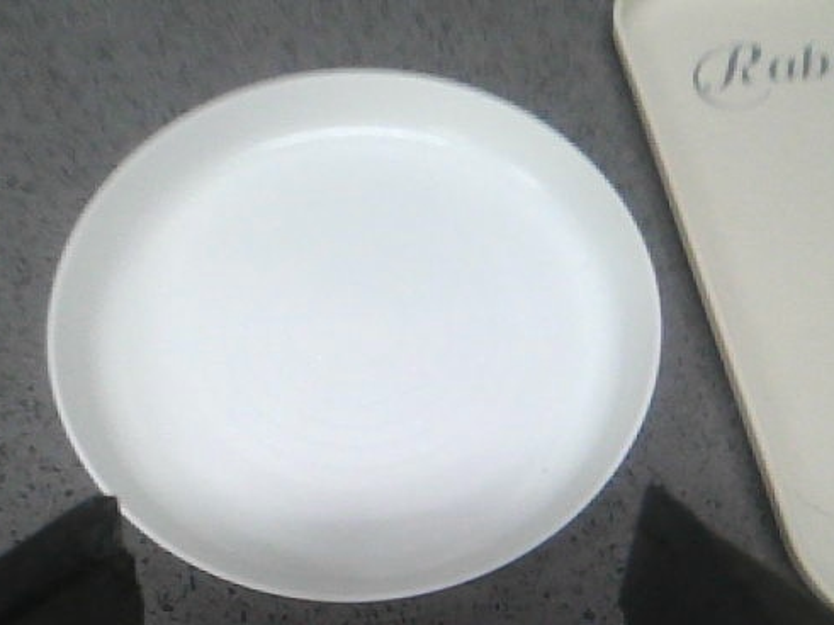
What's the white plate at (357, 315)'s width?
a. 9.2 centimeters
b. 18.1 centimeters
b
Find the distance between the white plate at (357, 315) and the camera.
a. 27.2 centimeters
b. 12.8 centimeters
a
